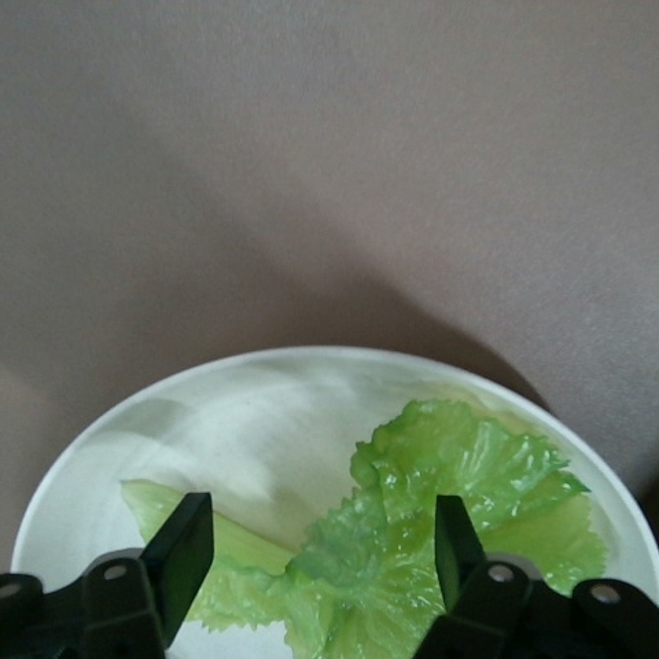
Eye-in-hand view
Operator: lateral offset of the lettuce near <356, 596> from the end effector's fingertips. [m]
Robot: Right 0.010m.
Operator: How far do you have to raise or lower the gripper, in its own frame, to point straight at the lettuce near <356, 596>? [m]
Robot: Down 0.027m.
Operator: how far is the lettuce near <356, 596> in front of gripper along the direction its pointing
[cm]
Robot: Roughly 1.2cm.
